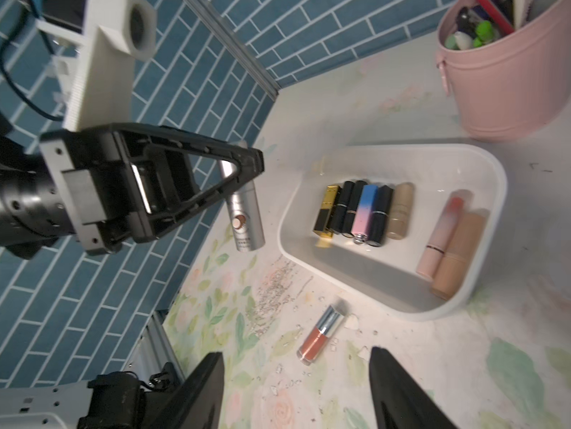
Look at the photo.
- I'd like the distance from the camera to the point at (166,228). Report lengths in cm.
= 14.8
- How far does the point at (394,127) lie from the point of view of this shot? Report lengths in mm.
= 390
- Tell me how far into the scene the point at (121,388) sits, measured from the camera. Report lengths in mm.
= 365
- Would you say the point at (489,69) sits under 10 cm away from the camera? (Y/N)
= N.
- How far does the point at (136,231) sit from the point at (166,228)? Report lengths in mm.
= 15
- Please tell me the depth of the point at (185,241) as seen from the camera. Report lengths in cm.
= 72.4
